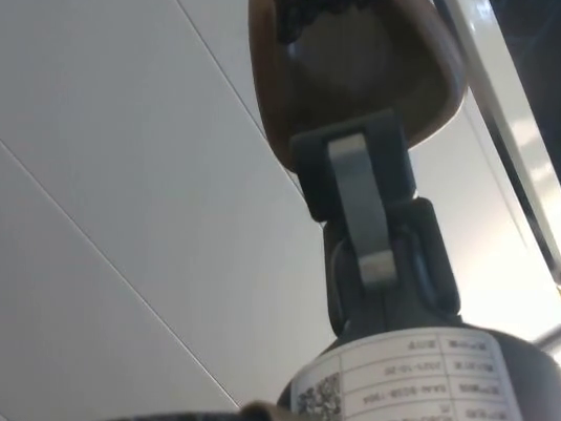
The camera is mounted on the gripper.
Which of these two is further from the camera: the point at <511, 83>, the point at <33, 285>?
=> In terms of distance to the camera, between the point at <511, 83> and the point at <33, 285> the larger belongs to the point at <511, 83>.
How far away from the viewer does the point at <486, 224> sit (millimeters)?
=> Relative to the camera, the point at <486, 224> sits at a depth of 1224 mm.
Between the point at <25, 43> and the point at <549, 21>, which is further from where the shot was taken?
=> Looking at the point at <549, 21> and the point at <25, 43>, the one further back is the point at <549, 21>.
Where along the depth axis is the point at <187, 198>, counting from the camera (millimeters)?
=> The estimated depth of the point at <187, 198> from the camera is 1092 mm.
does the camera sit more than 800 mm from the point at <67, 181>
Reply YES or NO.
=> YES
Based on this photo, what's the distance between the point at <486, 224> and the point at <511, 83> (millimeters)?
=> Between the point at <486, 224> and the point at <511, 83>, the distance is 304 mm.
